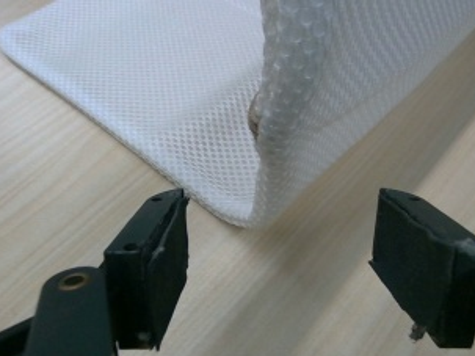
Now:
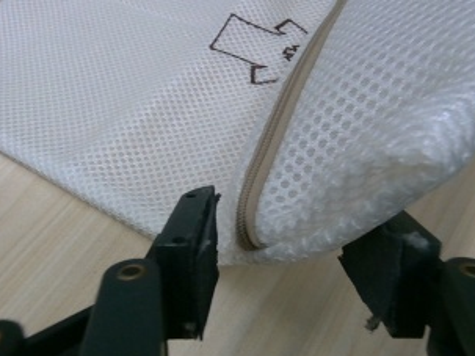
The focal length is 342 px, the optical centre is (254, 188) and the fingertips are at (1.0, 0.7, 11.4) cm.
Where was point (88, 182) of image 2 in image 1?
[170, 158]
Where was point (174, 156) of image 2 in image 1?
[252, 147]
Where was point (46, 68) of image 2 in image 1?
[136, 44]
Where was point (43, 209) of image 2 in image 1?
[121, 174]
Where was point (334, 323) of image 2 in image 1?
[399, 323]
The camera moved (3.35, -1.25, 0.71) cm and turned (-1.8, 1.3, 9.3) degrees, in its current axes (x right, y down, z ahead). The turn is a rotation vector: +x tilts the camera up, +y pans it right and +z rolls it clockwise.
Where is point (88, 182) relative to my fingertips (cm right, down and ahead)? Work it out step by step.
In image 1: (170, 158)
Lens distortion: small
Corrected for the turn = (170, 158) rotated by (1.8, -1.3, -9.3) degrees = (157, 162)
Shift in x = 157 - 88 = 69 px
Pixels from centre = 157 - 254 = -97 px
Depth = (focal length * move right - pixels from centre * move ahead) / shift = (342 * 3.35 - (-97) * 0.71) / 69 = (1145.7 - (-68.87)) / 69 = 1214.57 / 69 = 17.6 cm
Right of the camera = (x - centre x) * depth / focal length = (88 - 254) * 17.6 / 342 = -8.5 cm
Down from the camera = (y - centre y) * depth / focal length = (182 - 188) * 17.6 / 342 = -0.3 cm
Offset = (right, down, depth) - fingertips = (-8.5, -0.3, 17.6) - (1.0, 0.7, 11.4) = (-9.5, -1.0, 6.2) cm
If I closed now, would that point be between the fingertips? no
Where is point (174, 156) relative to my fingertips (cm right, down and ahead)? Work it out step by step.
In image 1: (252, 147)
Lens distortion: small
Corrected for the turn = (252, 147) rotated by (1.8, -1.3, -9.3) degrees = (237, 138)
Shift in x = 237 - 174 = 63 px
Pixels from centre = 237 - 254 = -17 px
Depth = (focal length * move right - pixels from centre * move ahead) / shift = (342 * 3.35 - (-17) * 0.71) / 63 = (1145.7 - (-12.07)) / 63 = 1157.77 / 63 = 18.4 cm
Right of the camera = (x - centre x) * depth / focal length = (174 - 254) * 18.4 / 342 = -4.3 cm
Down from the camera = (y - centre y) * depth / focal length = (156 - 188) * 18.4 / 342 = -1.7 cm
Offset = (right, down, depth) - fingertips = (-4.3, -1.7, 18.4) - (1.0, 0.7, 11.4) = (-5.3, -2.4, 7.0) cm
If I closed now, would that point be between the fingertips? no
